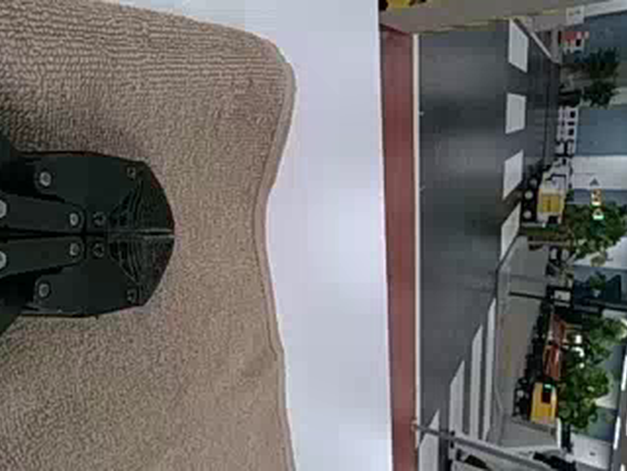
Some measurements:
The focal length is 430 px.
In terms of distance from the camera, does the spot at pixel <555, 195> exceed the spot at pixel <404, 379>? Yep
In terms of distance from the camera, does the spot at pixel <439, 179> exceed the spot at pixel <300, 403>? Yep
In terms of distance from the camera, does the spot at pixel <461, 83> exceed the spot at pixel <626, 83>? Nope
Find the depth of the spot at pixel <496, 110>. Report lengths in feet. 17.2 feet
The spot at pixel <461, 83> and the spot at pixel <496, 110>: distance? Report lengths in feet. 5.6 feet
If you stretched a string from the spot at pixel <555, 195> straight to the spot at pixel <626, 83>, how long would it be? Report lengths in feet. 23.2 feet
